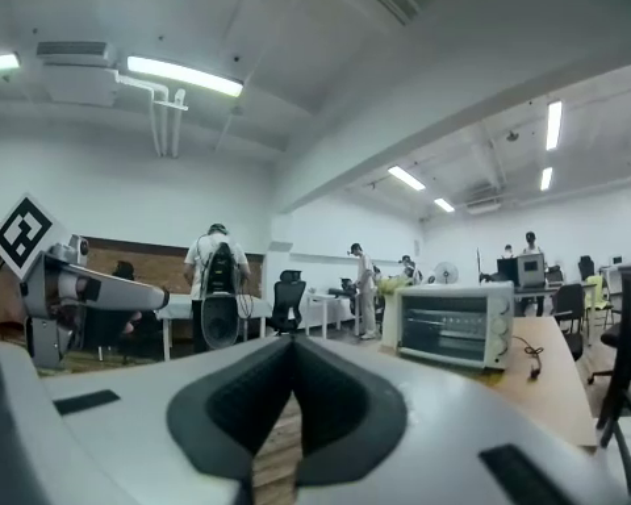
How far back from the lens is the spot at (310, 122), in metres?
It's 2.298 m away.
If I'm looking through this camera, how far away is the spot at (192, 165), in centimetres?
Looks like 238.8 cm.
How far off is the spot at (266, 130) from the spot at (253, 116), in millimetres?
It comes to 338 mm.
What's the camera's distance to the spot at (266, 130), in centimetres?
The camera is 260.5 cm from the spot at (266, 130).
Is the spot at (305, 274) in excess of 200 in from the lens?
Nope.
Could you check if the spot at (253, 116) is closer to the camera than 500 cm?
Yep.
